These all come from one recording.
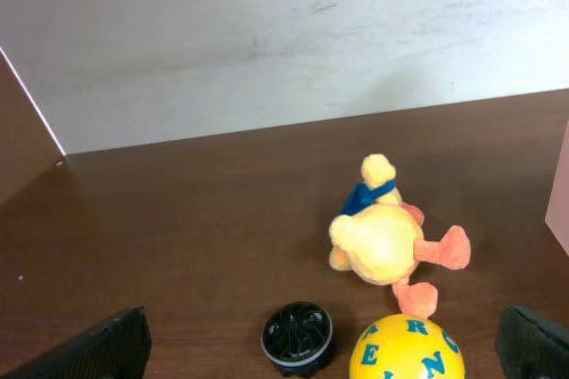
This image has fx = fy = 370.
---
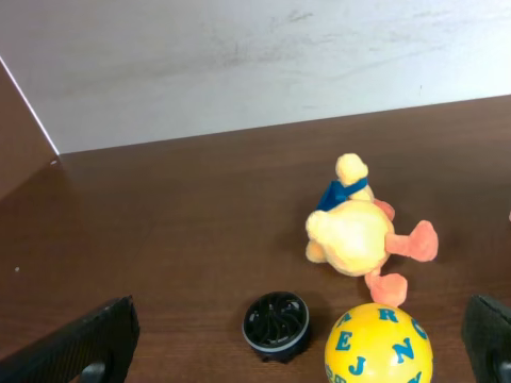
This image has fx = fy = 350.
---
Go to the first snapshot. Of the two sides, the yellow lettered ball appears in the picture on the right.
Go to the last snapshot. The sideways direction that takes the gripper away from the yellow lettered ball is left.
